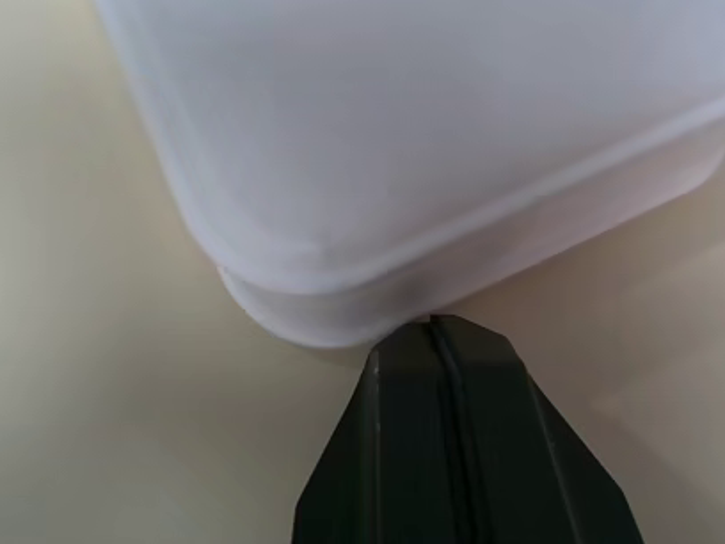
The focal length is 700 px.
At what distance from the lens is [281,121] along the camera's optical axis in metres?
0.085

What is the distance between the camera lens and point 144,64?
9.3 cm

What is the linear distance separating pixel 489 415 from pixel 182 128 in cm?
5.1

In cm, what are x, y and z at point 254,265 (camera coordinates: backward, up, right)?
(-7.9, 0.1, -1.2)

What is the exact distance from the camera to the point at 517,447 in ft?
0.211

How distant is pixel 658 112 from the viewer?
82 mm

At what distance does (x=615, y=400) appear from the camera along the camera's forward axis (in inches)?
3.71

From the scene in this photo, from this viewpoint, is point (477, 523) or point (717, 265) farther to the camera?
point (717, 265)

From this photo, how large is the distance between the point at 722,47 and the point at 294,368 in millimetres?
69

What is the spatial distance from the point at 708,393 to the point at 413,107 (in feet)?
0.184

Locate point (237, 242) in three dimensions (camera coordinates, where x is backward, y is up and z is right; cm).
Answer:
(-8.0, 0.3, -1.4)

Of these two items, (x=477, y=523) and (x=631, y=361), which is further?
(x=631, y=361)

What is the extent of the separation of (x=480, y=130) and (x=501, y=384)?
3.0 centimetres

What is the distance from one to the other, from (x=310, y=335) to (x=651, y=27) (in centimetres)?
5.9

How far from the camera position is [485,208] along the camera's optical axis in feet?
0.257

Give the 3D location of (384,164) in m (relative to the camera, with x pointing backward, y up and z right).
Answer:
(-0.081, 0.012, 0.003)

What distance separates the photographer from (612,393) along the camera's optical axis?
0.310 ft

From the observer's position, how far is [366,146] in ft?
0.270

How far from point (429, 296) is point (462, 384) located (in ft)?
0.070

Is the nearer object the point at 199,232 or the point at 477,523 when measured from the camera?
the point at 477,523

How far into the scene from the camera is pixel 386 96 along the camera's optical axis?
0.280 feet
